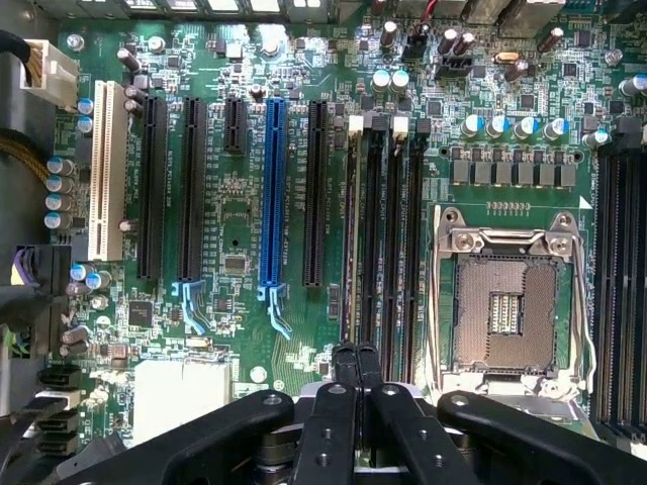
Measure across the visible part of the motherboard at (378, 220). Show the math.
Actual span ~ 26.9 cm
Endpoints: (50, 228), (595, 216)
Apparent span = sqrt((595 - 50)**2 + (228 - 216)**2) = 545 px
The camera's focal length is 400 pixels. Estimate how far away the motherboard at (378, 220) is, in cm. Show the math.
Depth = focal length * actual span / apparent span = 400 * 26.9 / 545 = 19.7 cm
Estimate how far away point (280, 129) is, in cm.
19.2
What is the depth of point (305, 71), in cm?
20.0
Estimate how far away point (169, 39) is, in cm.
20.1
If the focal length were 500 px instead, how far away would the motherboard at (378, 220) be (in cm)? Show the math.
Depth = focal length * actual span / apparent span = 500 * 26.9 / 545 = 24.7 cm
